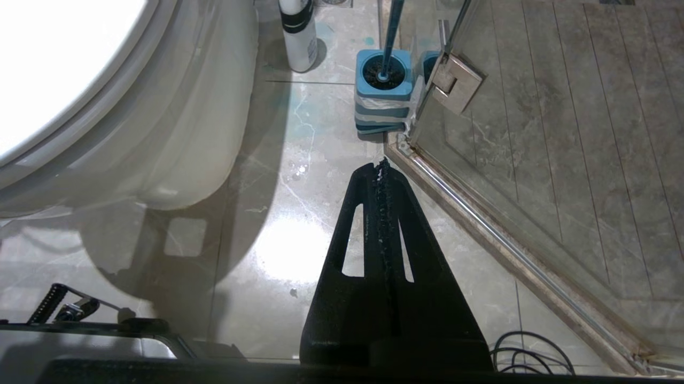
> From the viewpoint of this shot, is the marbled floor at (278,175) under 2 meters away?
yes
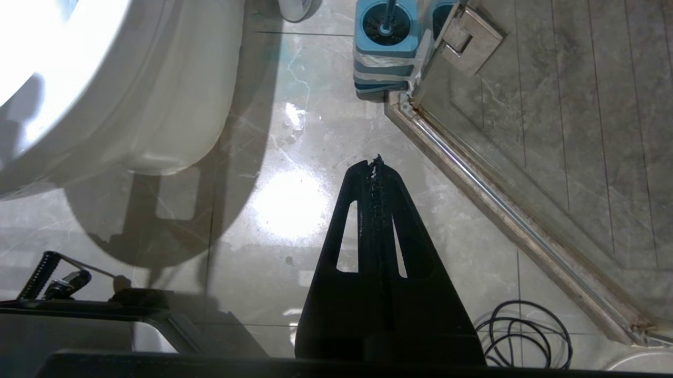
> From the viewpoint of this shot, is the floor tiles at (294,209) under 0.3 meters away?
no
